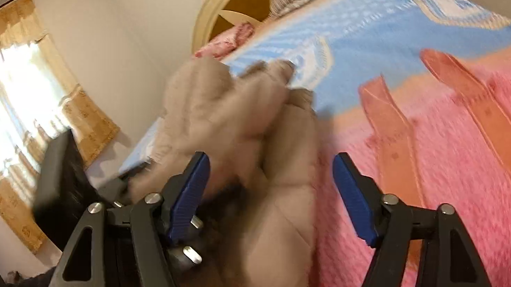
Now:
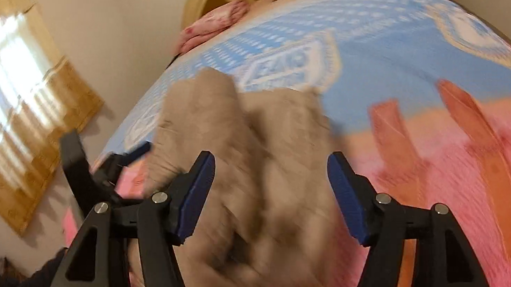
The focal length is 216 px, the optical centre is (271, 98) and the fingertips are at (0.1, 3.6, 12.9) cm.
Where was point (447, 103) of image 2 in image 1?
[431, 67]
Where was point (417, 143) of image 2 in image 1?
[404, 106]
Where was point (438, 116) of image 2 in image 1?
[423, 80]
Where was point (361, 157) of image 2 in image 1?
[351, 129]
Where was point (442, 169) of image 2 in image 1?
[431, 123]
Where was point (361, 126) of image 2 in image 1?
[351, 104]
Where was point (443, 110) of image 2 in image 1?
[428, 75]
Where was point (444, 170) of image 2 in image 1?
[432, 124]
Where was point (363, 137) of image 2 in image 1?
[353, 113]
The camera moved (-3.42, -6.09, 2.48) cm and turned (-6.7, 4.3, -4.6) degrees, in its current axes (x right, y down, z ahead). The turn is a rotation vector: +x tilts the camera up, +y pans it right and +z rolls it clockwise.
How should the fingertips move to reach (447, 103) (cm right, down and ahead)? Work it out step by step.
In image 1: (431, 67)
Lens distortion: too large to triangulate
Estimated depth ≈ 22.8 cm
Right of the camera ≈ 24.8 cm
Down from the camera ≈ 0.7 cm
From the fingertips = (right, down, depth) - fingertips = (24.8, 0.7, 22.8) - (0.1, 3.6, 12.9) = (24.7, -2.9, 9.9) cm
Between the fingers? no
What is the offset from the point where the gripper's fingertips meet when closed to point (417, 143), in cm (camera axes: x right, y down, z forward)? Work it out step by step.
In image 1: (404, 106)
Lens distortion: too large to triangulate
Estimated depth ≈ 22.1 cm
Right of the camera ≈ 18.4 cm
Down from the camera ≈ 5.6 cm
From the fingertips = (right, down, depth) - fingertips = (18.4, 5.6, 22.1) - (0.1, 3.6, 12.9) = (18.3, 2.0, 9.2) cm
Between the fingers? no
